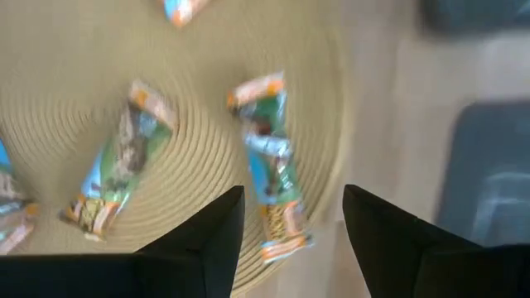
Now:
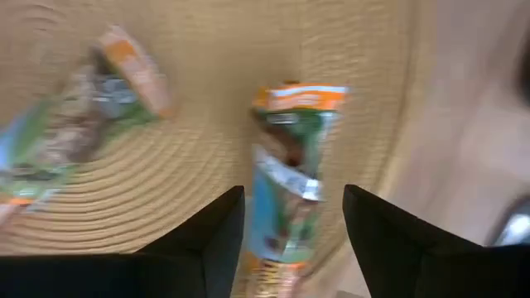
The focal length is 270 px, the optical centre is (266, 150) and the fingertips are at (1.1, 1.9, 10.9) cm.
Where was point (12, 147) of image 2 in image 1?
[100, 171]
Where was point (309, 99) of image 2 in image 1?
[261, 91]
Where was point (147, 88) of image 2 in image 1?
[162, 113]
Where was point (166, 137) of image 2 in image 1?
[184, 140]
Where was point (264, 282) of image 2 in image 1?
[273, 221]
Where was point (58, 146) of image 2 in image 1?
[124, 163]
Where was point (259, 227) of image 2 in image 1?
[258, 183]
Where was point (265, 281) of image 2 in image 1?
[273, 220]
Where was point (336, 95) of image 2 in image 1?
[278, 83]
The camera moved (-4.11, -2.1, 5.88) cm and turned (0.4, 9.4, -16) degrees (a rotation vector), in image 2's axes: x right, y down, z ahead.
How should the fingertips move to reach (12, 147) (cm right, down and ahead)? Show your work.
In image 1: (100, 171)
Lens distortion: small
Without the rotation = (100, 171) rotated by (-0.4, -9.4, 16) degrees = (32, 116)
Disparity in y = 116 - 147 = -31 px
Pixels from centre = 116 - 150 = -34 px
Depth = (focal length * move down - pixels from centre * move ahead) / disparity = (270 * (-2.1) - (-34) * 5.88) / (-31) = (-567 - (-199.92)) / (-31) = -367.08 / (-31) = 11.8 cm
Right of the camera: about -11.3 cm
Down from the camera: about -0.1 cm
Offset = (right, down, depth) - fingertips = (-11.3, -0.1, 11.8) - (1.1, 1.9, 10.9) = (-12.4, -2.0, 0.9) cm
Would the fingertips close on that exact spot? no
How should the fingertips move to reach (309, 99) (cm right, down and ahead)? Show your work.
In image 1: (261, 91)
Lens distortion: small
Without the rotation = (261, 91) rotated by (-0.4, -9.4, 16) degrees = (233, 87)
Disparity in x = 233 - 309 = -76 px
Pixels from centre = 233 - 266 = -33 px
Depth = (focal length * move right - pixels from centre * move ahead) / disparity = (270 * (-4.11) - (-33) * 5.88) / (-76) = (-1109.7 - (-194.04)) / (-76) = -915.66 / (-76) = 12.0 cm
Right of the camera = (x - centre x) * depth / focal length = (309 - 266) * 12.0 / 270 = 1.9 cm
Down from the camera = (y - centre y) * depth / focal length = (99 - 150) * 12.0 / 270 = -2.3 cm
Offset = (right, down, depth) - fingertips = (1.9, -2.3, 12.0) - (1.1, 1.9, 10.9) = (0.8, -4.2, 1.1) cm
Would the fingertips close on that exact spot? no
